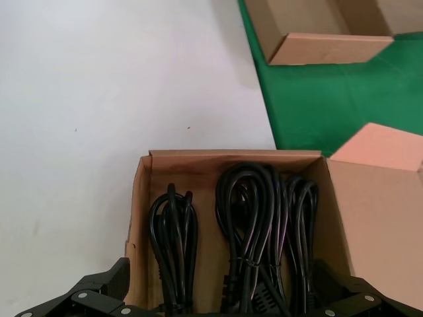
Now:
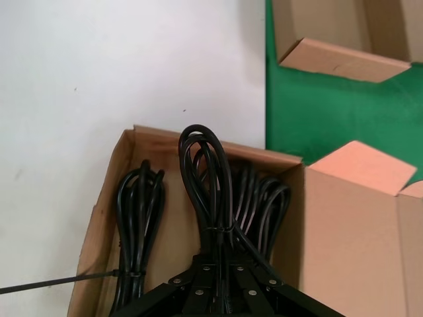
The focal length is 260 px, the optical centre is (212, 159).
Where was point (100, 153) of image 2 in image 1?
[115, 188]
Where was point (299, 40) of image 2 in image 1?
[285, 36]
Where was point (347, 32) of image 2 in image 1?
[324, 21]
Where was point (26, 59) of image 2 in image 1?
[22, 110]
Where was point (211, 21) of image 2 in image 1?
[194, 37]
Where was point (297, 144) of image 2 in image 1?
[305, 136]
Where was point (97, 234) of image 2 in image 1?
[134, 270]
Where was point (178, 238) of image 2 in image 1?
[214, 256]
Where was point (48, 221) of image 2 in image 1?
[77, 270]
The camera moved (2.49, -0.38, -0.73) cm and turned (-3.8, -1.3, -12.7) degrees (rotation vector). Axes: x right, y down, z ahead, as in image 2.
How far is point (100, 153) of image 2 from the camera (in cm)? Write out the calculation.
In image 1: (115, 188)
Lens distortion: small
Without the rotation = (115, 188) rotated by (3.8, 1.3, 12.7) degrees = (120, 150)
Parallax in x = 120 - 100 = 20 px
Pixels from centre = 120 - 212 = -92 px
Depth = (focal length · move right - pixels from centre · move ahead) / parallax = (260 · 2.49 - (-92) · (-0.73)) / 20 = (647.4 - 67.16) / 20 = 580.24 / 20 = 29.0 cm
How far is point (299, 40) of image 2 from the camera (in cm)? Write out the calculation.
In image 1: (285, 36)
Lens distortion: small
Without the rotation = (285, 36) rotated by (3.8, 1.3, 12.7) degrees = (322, 34)
Parallax in x = 322 - 299 = 23 px
Pixels from centre = 322 - 212 = 110 px
Depth = (focal length · move right - pixels from centre · move ahead) / parallax = (260 · 2.49 - 110 · (-0.73)) / 23 = (647.4 - (-80.3)) / 23 = 727.7 / 23 = 31.6 cm
